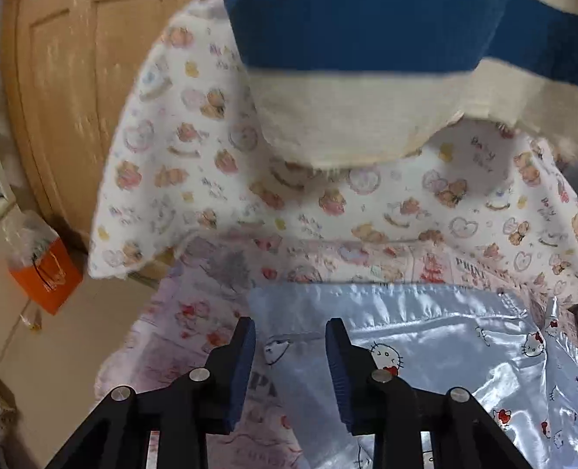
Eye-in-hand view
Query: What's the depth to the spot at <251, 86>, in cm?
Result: 10.2 cm.
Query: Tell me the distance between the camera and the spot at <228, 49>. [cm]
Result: 19.9 cm.
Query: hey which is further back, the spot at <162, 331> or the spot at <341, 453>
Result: The spot at <162, 331>.
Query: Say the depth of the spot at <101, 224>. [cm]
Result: 25.1 cm.
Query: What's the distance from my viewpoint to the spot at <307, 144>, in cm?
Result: 10.5 cm.
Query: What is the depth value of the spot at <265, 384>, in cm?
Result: 13.2 cm.
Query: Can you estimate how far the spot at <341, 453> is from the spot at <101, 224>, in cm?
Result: 31.5 cm.
